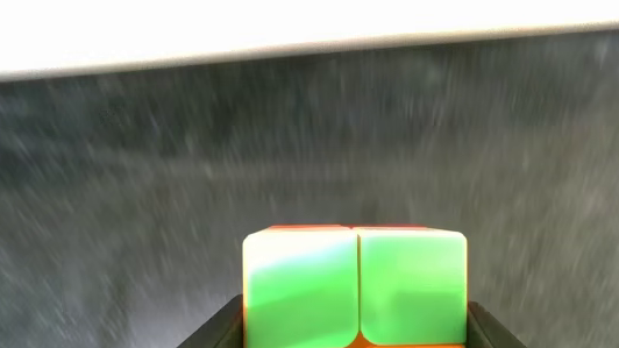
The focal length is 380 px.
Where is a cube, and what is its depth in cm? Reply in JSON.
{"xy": [301, 272], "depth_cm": 8.5}
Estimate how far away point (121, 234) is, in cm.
20.6
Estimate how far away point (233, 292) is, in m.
0.20
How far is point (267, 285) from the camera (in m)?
0.09
